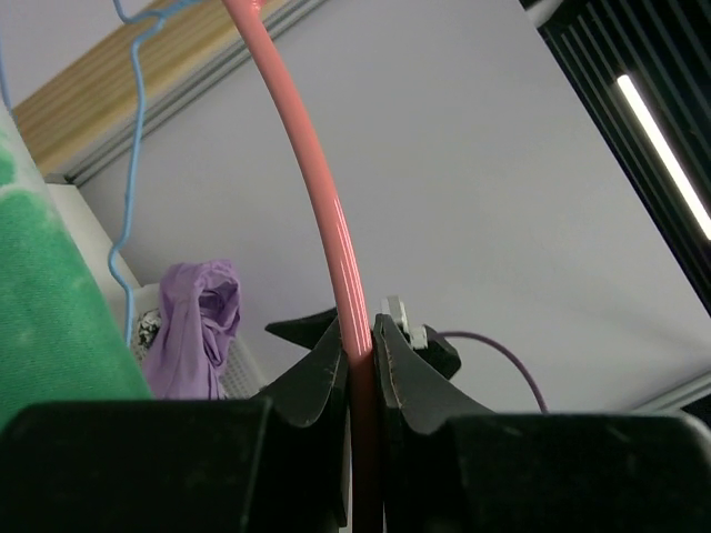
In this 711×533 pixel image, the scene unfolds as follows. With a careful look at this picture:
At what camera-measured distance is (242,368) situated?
2.979ft

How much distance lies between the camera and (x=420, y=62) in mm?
817

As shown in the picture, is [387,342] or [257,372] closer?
[387,342]

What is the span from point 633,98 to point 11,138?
3.31 m

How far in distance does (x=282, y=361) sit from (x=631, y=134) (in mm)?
2957

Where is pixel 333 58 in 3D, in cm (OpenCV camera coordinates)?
(-5.3, -40.5, 83.6)

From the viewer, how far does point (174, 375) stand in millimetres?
637

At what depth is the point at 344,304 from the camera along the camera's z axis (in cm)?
10.9

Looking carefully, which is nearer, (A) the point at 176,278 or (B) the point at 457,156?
(A) the point at 176,278

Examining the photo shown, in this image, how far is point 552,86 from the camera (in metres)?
0.79

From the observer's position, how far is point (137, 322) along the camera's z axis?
2.237 feet

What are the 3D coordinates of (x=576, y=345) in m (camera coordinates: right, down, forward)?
(0.428, 0.157, 0.859)

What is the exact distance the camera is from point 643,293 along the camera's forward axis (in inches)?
32.57

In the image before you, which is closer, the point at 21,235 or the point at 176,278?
the point at 21,235

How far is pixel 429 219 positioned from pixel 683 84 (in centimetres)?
243.1

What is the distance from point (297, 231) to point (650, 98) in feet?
8.99

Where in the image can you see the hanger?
[321, 201]

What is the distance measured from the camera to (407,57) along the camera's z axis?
81.8cm
